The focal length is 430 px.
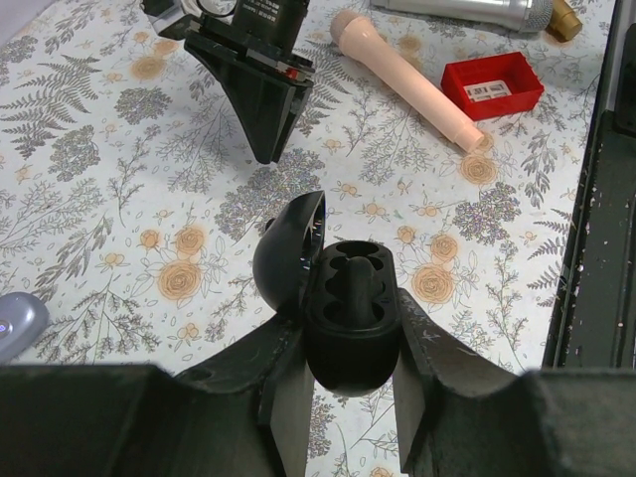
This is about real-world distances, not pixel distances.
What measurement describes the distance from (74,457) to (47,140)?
554mm

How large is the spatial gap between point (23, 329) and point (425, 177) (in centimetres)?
39.4

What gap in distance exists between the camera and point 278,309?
10.9cm

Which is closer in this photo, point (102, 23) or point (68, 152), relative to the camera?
point (68, 152)

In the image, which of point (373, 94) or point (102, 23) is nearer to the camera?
point (373, 94)

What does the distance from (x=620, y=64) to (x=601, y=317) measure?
354 millimetres

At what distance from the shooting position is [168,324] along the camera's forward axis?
394mm

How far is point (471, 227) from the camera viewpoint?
423 millimetres

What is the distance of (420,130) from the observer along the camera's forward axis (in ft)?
1.579

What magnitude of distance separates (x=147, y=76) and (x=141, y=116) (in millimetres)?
65

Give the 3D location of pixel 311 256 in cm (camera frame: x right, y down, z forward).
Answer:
(-0.2, 0.5, 12.3)

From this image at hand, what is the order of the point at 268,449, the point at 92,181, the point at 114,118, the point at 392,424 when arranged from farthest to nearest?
the point at 114,118 → the point at 92,181 → the point at 392,424 → the point at 268,449

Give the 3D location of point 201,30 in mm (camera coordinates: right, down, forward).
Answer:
(-98, -176, 373)

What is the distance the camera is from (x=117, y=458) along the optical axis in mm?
32

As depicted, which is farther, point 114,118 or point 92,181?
point 114,118

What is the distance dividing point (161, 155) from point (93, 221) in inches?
3.79

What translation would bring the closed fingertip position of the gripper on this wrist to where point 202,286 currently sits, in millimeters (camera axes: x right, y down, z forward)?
(-119, 25, 260)

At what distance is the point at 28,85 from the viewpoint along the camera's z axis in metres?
0.535

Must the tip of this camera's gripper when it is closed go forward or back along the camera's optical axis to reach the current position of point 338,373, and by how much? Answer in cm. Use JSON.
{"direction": "back", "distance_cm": 5.0}

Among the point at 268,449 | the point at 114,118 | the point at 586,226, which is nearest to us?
the point at 268,449

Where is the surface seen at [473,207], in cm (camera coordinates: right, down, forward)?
(16.3, -3.3, 43.3)

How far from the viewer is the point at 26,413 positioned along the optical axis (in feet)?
0.111

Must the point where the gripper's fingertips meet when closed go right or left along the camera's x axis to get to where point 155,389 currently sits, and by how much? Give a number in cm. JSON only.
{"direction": "left", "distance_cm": 2.6}

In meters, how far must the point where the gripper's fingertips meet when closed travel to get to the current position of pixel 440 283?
0.271

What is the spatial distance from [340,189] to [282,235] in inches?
13.48

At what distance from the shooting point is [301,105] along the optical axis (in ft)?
1.357

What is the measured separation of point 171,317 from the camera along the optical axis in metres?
0.396
